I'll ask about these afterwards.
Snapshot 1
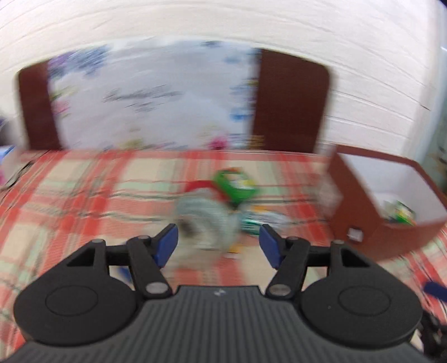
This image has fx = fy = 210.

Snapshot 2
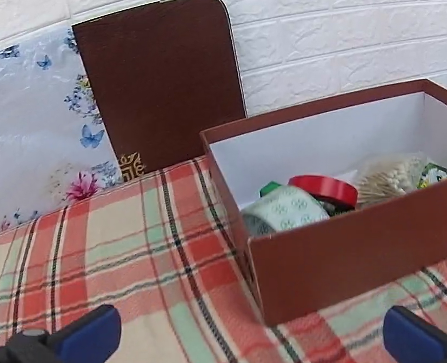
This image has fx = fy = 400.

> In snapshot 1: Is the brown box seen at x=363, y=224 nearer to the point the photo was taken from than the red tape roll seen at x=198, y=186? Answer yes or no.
yes
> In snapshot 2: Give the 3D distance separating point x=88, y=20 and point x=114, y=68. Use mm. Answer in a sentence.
The actual distance between point x=88, y=20 and point x=114, y=68 is close to 76 mm.
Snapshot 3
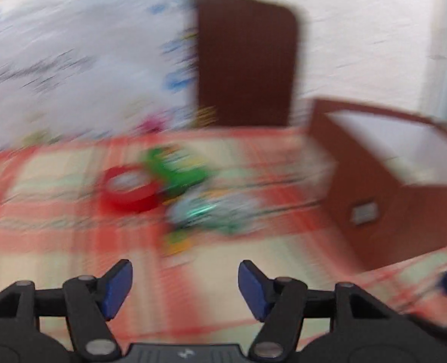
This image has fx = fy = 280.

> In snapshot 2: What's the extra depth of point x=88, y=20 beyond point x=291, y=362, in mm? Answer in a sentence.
With point x=291, y=362 set to zero depth, point x=88, y=20 sits at 205 mm.
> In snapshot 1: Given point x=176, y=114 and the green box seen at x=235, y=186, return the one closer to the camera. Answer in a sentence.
Comparing point x=176, y=114 and the green box seen at x=235, y=186, the smaller distance from the camera belongs to the green box seen at x=235, y=186.
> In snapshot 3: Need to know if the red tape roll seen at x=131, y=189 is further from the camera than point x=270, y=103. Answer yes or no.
no
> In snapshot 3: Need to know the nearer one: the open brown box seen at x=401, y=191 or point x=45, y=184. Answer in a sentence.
For the open brown box seen at x=401, y=191 versus point x=45, y=184, closer to the camera is the open brown box seen at x=401, y=191.
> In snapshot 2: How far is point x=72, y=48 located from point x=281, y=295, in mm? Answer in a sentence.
A straight line from point x=72, y=48 to point x=281, y=295 would be 390 mm long.
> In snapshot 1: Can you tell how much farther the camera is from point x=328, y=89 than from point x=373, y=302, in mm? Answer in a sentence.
Relative to the camera, point x=328, y=89 is deeper than point x=373, y=302 by 362 mm.
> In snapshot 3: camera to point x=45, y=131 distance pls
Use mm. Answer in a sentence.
The image puts point x=45, y=131 at a depth of 379 mm.
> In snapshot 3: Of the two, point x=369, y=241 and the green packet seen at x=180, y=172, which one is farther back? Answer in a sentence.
In terms of distance to the camera, between point x=369, y=241 and the green packet seen at x=180, y=172 the larger belongs to the green packet seen at x=180, y=172.
